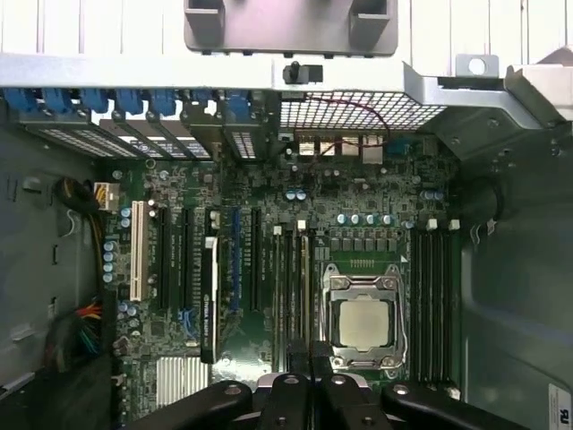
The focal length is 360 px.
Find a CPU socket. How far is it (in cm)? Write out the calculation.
Position in the image: (361, 322)
Edge pixels: (362, 368), (363, 276)
Size in pixels = √((363 − 362)² + (368 − 276)²) = 92 px
True size ≈ 8.2 cm
Depth = focal length × true size ÷ size in pixels = 360 × 8.2 ÷ 92 = 32.1 cm
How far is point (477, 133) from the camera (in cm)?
23.6
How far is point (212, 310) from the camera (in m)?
0.247
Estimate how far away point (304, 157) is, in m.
0.313
